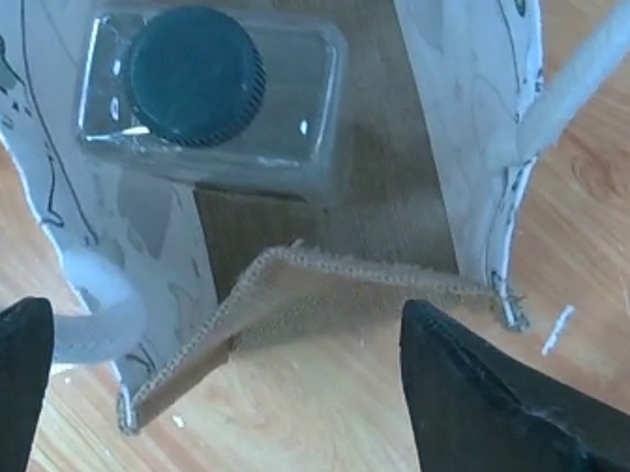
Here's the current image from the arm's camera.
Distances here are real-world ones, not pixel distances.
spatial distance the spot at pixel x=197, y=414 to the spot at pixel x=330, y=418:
0.07 m.
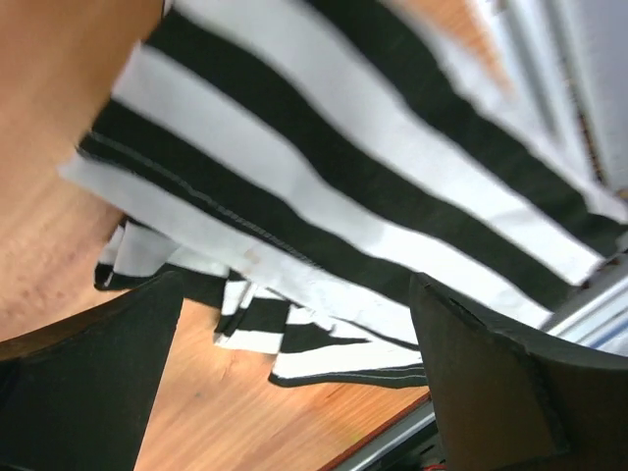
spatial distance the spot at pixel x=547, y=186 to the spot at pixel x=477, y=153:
0.05 m.
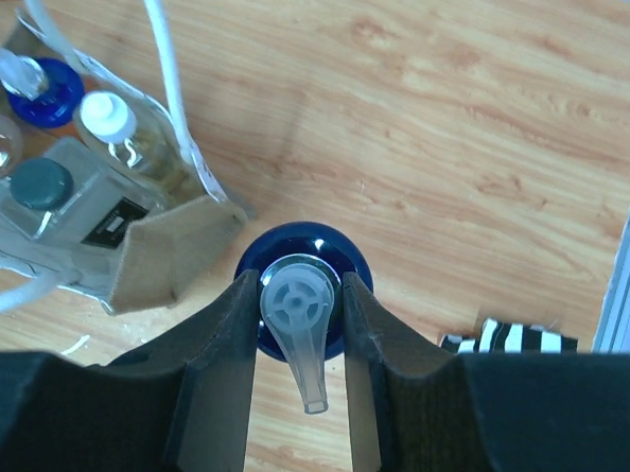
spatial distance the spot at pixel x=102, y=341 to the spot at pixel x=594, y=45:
0.66 m.
